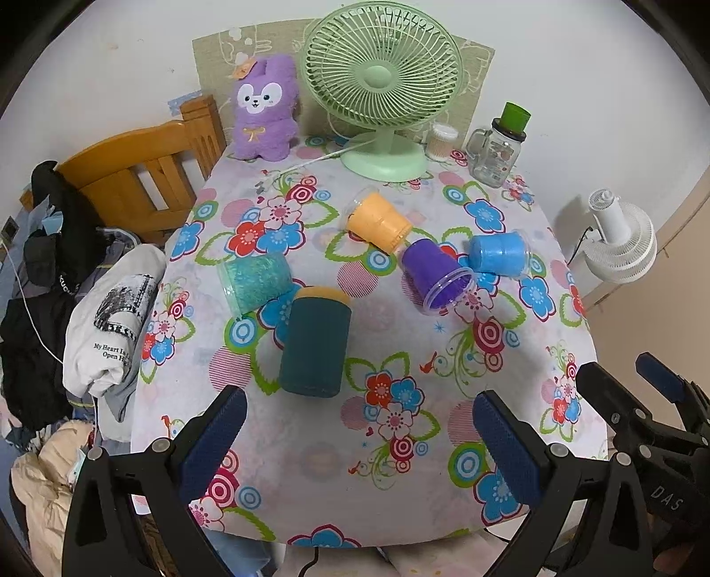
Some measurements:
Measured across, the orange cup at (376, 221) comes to 3.2 inches.
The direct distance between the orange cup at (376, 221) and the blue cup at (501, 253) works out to 7.1 inches.
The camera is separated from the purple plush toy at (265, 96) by 14.2 inches.
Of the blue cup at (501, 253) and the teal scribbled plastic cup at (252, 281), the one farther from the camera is the blue cup.
